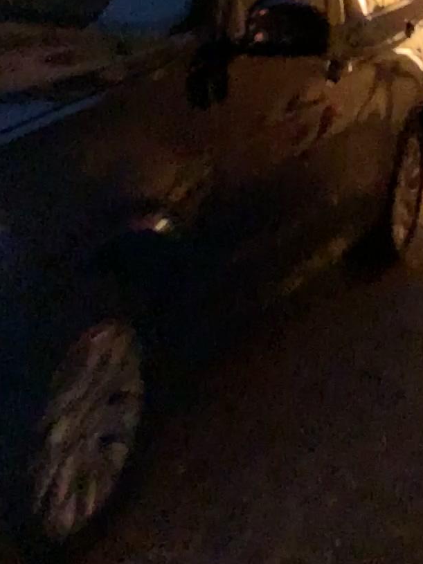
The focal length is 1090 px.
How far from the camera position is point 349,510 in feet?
9.17

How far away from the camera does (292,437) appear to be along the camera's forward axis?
3.22 meters

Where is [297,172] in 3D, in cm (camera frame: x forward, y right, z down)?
(348, 28, -35)

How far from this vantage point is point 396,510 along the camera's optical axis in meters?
2.79

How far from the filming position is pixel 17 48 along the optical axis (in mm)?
2620

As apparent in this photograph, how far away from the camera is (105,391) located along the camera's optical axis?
257 centimetres

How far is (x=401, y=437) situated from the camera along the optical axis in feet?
10.6

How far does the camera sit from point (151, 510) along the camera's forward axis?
9.19ft

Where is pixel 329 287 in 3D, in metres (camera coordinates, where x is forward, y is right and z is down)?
(4.67, 0.50, 0.02)

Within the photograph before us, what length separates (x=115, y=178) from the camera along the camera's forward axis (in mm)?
2414

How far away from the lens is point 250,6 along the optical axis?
314 centimetres
